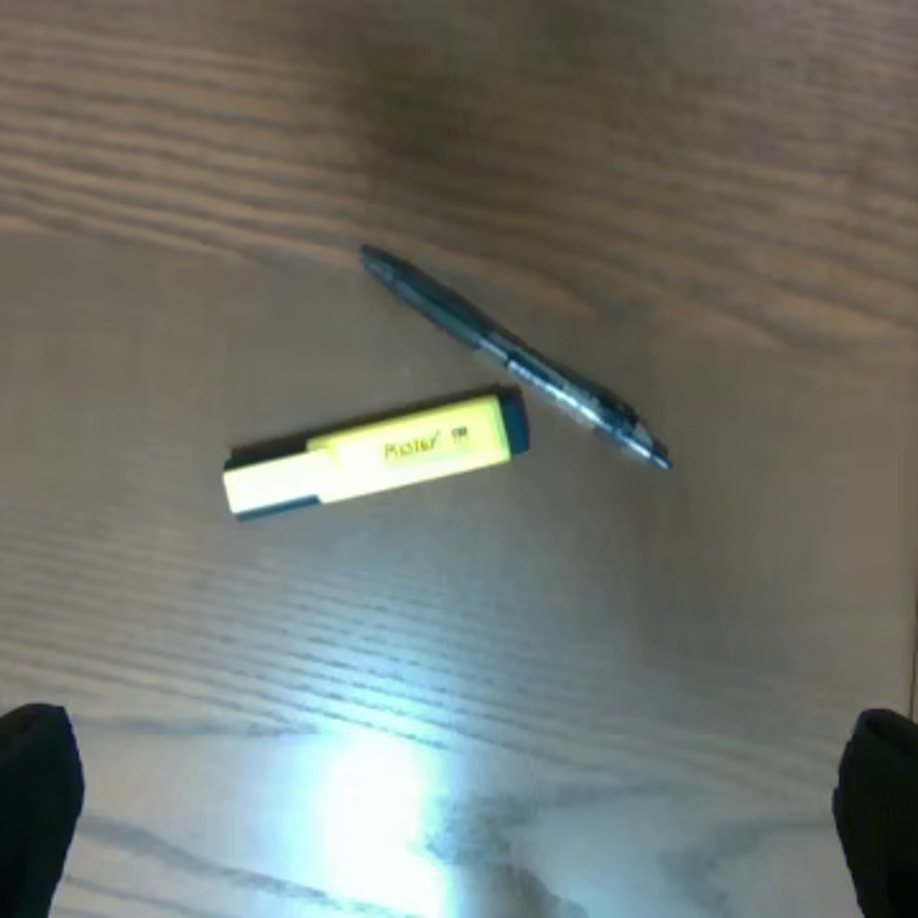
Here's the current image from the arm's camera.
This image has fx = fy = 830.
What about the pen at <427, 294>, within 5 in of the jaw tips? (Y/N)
N
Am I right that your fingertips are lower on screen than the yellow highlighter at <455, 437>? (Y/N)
Y
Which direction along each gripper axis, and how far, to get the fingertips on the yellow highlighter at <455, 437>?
right by 0.1 in, down by 2.3 in, forward by 8.5 in
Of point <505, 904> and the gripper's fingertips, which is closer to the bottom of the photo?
point <505, 904>
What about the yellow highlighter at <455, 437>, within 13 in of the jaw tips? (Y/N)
Y
